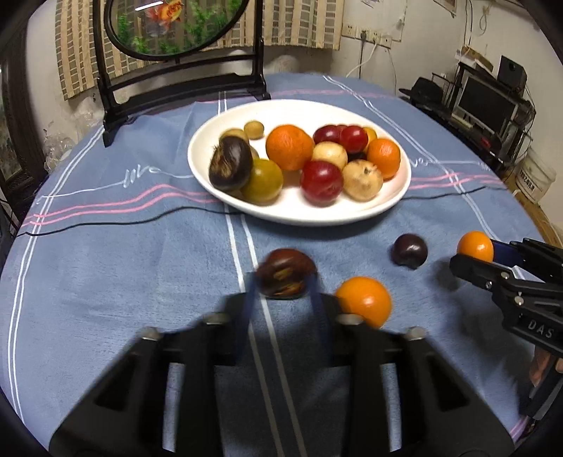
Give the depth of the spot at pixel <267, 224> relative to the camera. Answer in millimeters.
~186 millimeters
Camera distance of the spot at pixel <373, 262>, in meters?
~0.167 meters
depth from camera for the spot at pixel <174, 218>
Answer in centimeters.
~17.9 centimeters
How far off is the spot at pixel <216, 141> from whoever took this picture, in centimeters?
~25.2 centimeters
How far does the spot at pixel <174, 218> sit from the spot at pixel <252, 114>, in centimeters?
~20.4 centimeters
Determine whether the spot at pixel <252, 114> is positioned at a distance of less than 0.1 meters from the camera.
No
